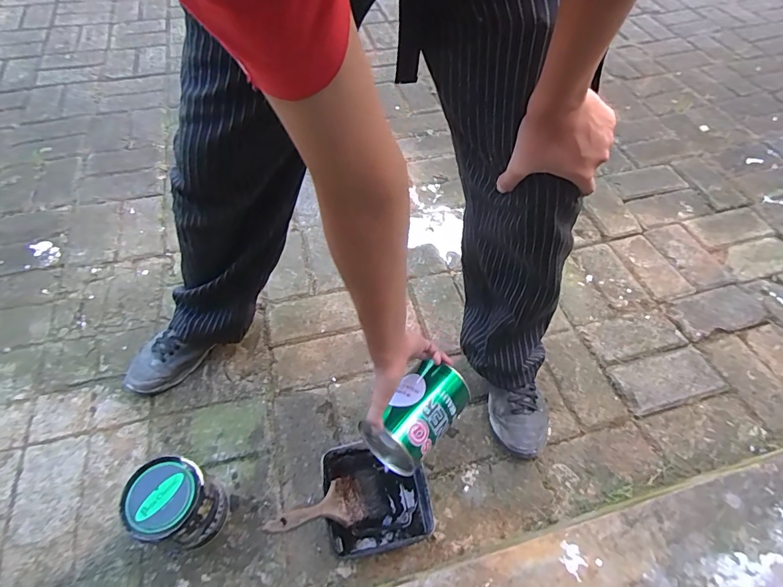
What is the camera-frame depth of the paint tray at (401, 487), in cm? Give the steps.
Opposite edges: (358, 442), (358, 557)
Actual span parallel to the image plane ≈ 18.6 cm
Apparent span = 557 − 442 = 115 px
Focal length ≈ 440 px
Distance = focal length × actual span ÷ apparent span = 440 × 18.6 ÷ 115 = 71.2 cm
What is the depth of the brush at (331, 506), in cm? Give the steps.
Opposite edges: (271, 533), (355, 480)
Actual span parallel to the image plane ≈ 14.6 cm
Apparent span = √((355 − 271)² + (533 − 480)²) = 99 px
Distance = focal length × actual span ÷ apparent span = 440 × 14.6 ÷ 99 = 64.9 cm
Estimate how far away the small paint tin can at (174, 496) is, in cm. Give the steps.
Opposite edges: (119, 503), (229, 503)
Actual span parallel to the image plane ≈ 16.2 cm
Apparent span = 229 − 119 = 110 px
Distance = focal length × actual span ÷ apparent span = 440 × 16.2 ÷ 110 = 64.8 cm
